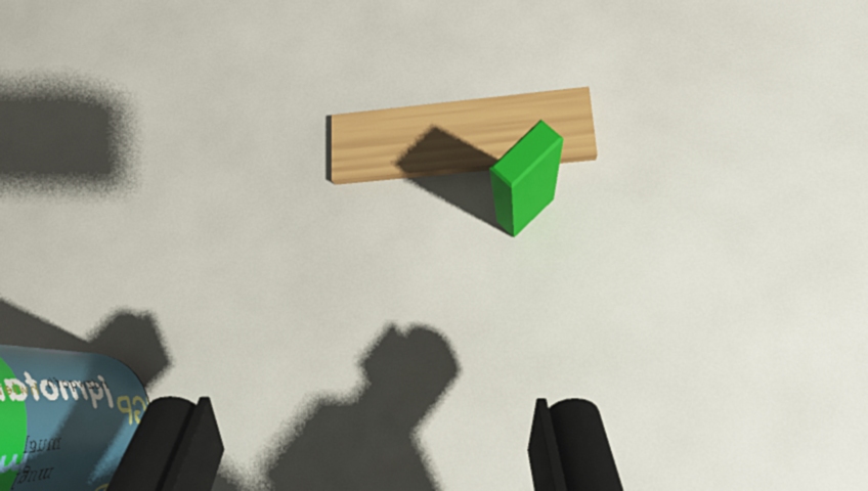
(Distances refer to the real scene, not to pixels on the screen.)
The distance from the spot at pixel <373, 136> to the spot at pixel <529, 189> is 72 mm.
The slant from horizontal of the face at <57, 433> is 90 degrees.
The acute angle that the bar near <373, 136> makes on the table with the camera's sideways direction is 3 degrees.
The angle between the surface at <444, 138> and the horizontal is 0 degrees.
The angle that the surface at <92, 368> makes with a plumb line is 0 degrees.
